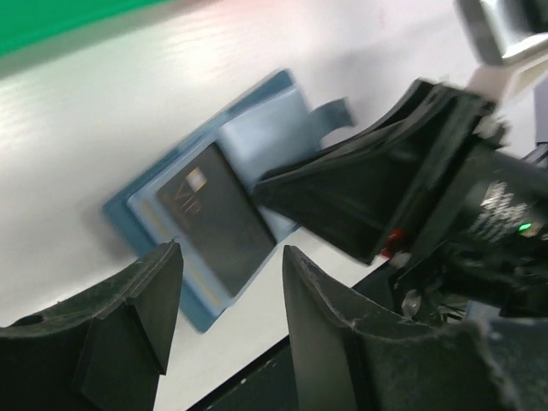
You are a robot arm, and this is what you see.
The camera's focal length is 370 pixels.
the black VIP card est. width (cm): 4.7
